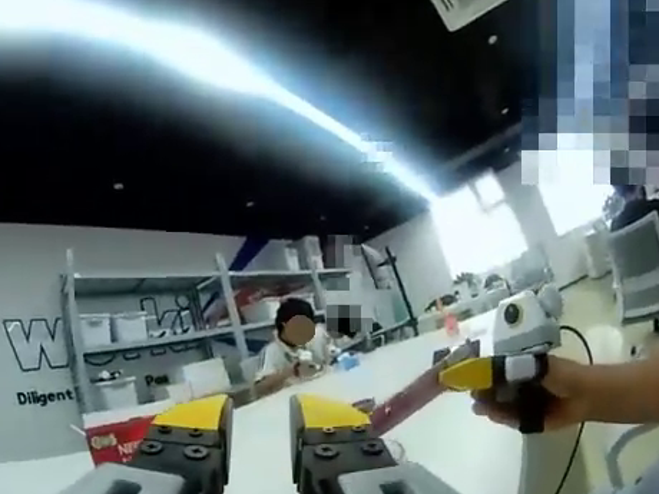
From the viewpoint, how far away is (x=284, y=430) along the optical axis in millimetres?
752

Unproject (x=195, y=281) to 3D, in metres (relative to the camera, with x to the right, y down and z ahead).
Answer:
(-1.346, 0.347, 2.830)

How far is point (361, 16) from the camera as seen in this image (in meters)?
1.647

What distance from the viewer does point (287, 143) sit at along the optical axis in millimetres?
2797

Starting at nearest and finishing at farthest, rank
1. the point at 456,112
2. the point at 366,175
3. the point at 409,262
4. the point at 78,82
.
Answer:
the point at 78,82 → the point at 456,112 → the point at 366,175 → the point at 409,262

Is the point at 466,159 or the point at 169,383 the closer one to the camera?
the point at 169,383

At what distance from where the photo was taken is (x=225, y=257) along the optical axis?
378.7cm

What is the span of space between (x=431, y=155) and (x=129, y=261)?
406.6cm

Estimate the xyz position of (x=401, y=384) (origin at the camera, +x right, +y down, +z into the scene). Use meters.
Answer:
(0.258, 0.448, 0.917)

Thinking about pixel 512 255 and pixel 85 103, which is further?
pixel 512 255

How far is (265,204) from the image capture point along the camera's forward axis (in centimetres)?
368.4

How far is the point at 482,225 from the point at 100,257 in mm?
5787

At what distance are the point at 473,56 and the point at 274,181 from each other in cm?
258.4

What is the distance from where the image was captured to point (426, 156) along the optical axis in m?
4.004

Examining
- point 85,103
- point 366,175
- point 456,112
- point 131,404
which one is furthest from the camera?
point 366,175

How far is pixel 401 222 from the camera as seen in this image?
6155mm

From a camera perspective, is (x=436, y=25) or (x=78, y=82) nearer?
(x=78, y=82)

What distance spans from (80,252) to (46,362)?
115.9 cm

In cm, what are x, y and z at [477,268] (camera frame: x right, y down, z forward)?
(274.9, 35.8, 506.6)

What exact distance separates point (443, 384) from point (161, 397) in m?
2.638

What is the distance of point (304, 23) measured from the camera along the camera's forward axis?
1.590 meters

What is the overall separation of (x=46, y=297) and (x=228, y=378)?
1891 mm

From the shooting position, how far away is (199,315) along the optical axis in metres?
3.049
